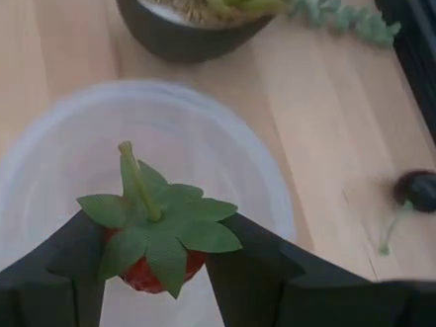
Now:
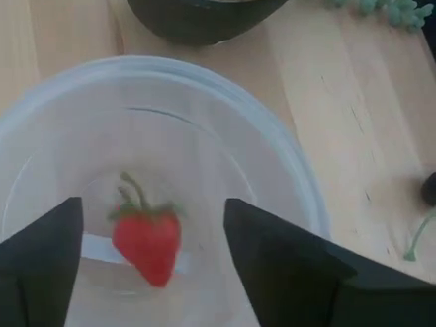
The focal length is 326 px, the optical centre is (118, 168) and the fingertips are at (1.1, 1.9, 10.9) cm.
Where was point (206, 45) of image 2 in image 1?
[198, 62]
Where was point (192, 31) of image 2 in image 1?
[184, 52]
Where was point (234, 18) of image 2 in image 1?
[220, 42]
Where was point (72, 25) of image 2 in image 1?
[76, 44]
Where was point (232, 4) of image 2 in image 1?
[217, 32]
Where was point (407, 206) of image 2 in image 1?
[380, 205]
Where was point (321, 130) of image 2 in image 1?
[303, 137]
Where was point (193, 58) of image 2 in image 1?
[186, 74]
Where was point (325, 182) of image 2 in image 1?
[307, 184]
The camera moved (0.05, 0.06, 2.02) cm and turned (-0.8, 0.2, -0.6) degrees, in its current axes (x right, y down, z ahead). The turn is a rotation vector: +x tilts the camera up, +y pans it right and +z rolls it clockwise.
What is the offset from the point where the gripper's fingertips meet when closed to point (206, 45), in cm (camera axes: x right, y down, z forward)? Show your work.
Same point in image 1: (198, 62)
Lens distortion: small
Without the rotation = (198, 62) rotated by (0.8, -0.2, 0.6) degrees = (198, 58)
Disparity in y = 58 - 45 = 13 px
Pixels from centre = 58 - 168 = -110 px
Depth = (focal length · move down - pixels from centre · move ahead) / disparity = (326 · 0.06 - (-110) · 2.02) / 13 = (19.56 - (-222.2)) / 13 = 241.76 / 13 = 18.6 cm
Right of the camera = (x - centre x) · depth / focal length = (206 - 118) · 18.6 / 326 = 5.0 cm
Down from the camera = (y - centre y) · depth / focal length = (45 - 168) · 18.6 / 326 = -7.0 cm
Offset = (right, down, depth) - fingertips = (5.0, -7.0, 18.6) - (1.1, 1.9, 10.9) = (3.9, -8.9, 7.7) cm
Between the fingers? no
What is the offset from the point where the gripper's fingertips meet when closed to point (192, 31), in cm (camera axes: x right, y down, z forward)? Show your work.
Same point in image 1: (184, 52)
Lens distortion: small
Without the rotation = (184, 52) rotated by (0.8, -0.2, 0.6) degrees = (184, 48)
Disparity in y = 48 - 31 = 17 px
Pixels from centre = 48 - 168 = -120 px
Depth = (focal length · move down - pixels from centre · move ahead) / disparity = (326 · 0.06 - (-120) · 2.02) / 17 = (19.56 - (-242.4)) / 17 = 261.96 / 17 = 15.4 cm
Right of the camera = (x - centre x) · depth / focal length = (192 - 118) · 15.4 / 326 = 3.5 cm
Down from the camera = (y - centre y) · depth / focal length = (31 - 168) · 15.4 / 326 = -6.5 cm
Offset = (right, down, depth) - fingertips = (3.5, -6.5, 15.4) - (1.1, 1.9, 10.9) = (2.4, -8.4, 4.5) cm
Between the fingers? no
